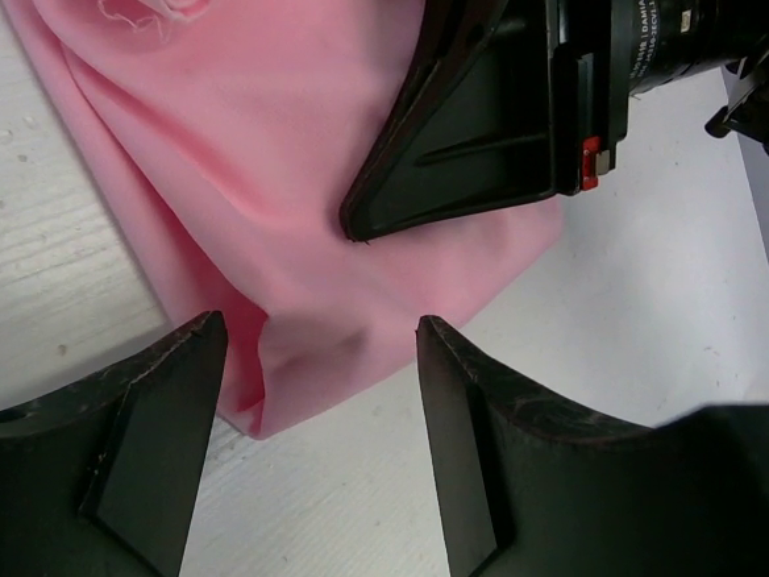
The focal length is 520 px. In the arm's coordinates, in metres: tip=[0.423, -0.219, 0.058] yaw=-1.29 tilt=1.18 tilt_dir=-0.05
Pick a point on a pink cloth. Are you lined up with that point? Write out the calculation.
Pink cloth: at (220, 79)
Spot straight below the gripper: (269, 331)
Error right in the image ≈ -0.024 m
Error up in the image ≈ 0.078 m
Image right, in the arm's axes = (cos(yaw), sin(yaw)) = (cos(-1.29), sin(-1.29)) = (0.277, -0.961)
Image up, in the arm's axes = (-sin(yaw), cos(yaw)) = (0.961, 0.277)
Move = error right × image right + error up × image up = -0.024 × (0.277, -0.961) + 0.078 × (0.961, 0.277) = (0.068, 0.045) m
New position = tip + move = (0.423, -0.219) + (0.068, 0.045) = (0.491, -0.174) m
Distance to move = √(0.068² + 0.045²) = 0.082 m
Lined up (within 0.02 m)? 0.082 ≥ 0.02, so no
